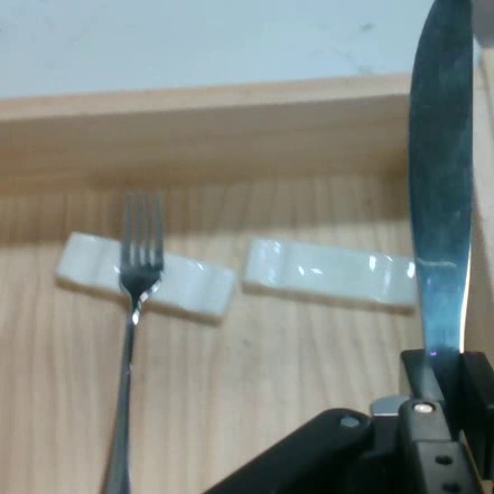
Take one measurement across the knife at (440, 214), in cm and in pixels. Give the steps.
Real size ≈ 1.6 cm
Endpoints: (411, 214), (471, 214)
Apparent size = 471 - 411 = 60 px
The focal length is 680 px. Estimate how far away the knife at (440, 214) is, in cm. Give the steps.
Distance = focal length * real size / apparent size = 680 * 1.6 / 60 = 18.1 cm
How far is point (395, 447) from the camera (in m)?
0.13
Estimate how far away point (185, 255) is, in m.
0.46
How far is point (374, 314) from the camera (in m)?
0.44
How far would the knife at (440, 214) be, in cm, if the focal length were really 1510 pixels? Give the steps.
Distance = focal length * real size / apparent size = 1510 * 1.6 / 60 = 40.3 cm
